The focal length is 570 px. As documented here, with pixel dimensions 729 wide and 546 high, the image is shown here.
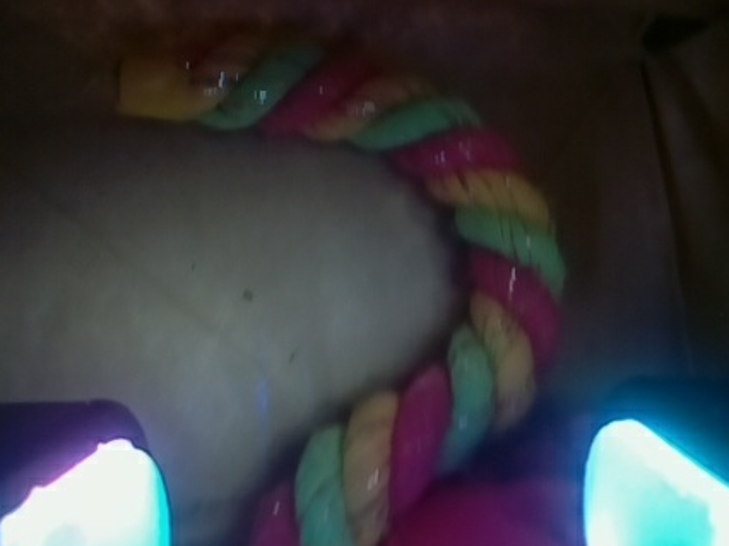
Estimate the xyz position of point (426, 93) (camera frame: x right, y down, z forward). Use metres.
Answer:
(0.012, -0.035, 0.110)

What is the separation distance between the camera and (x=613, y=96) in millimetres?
121

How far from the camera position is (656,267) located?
0.119m

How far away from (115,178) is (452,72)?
0.072 m

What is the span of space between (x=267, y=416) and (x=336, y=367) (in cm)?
1.5

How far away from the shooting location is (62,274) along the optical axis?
0.105 m

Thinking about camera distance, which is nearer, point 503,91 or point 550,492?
point 550,492

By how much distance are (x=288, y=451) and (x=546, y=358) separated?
49 mm

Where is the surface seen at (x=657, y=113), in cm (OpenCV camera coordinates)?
(6.4, -3.4, 12.1)

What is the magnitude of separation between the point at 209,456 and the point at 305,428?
0.018m

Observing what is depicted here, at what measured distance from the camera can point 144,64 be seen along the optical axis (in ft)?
0.333

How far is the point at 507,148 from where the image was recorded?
0.109 m

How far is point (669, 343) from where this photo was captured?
11.8 cm

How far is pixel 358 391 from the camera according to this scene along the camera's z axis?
0.106m

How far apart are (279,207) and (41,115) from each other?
52 mm

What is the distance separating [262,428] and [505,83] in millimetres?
85

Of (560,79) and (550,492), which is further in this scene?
(560,79)

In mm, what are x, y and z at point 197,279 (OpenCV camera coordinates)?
(-32, 1, 107)

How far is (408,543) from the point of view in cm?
8.6

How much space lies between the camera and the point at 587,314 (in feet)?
0.377
